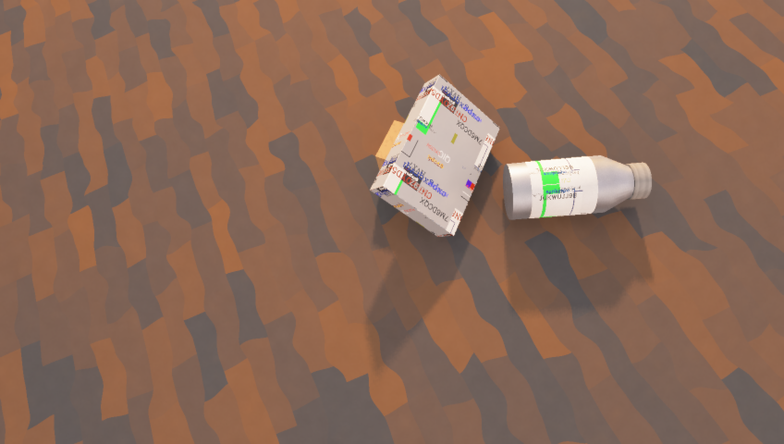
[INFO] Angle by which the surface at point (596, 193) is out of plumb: 46°
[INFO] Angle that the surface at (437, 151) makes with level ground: 40°
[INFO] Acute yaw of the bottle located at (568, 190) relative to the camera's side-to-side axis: 2°
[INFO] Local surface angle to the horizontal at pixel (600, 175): 9°
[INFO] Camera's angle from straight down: 24°
